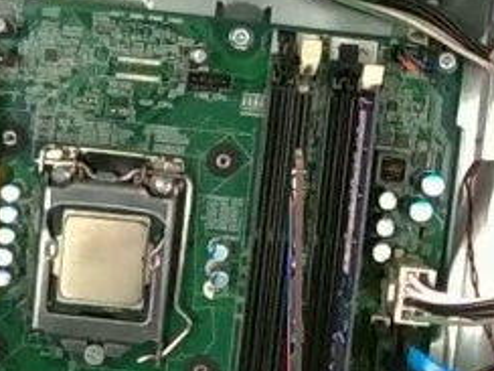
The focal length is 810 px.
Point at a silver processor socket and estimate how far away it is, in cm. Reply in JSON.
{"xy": [108, 262], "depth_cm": 27.7}
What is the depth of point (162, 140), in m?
0.281
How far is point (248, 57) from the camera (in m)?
0.281
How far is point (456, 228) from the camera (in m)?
0.296
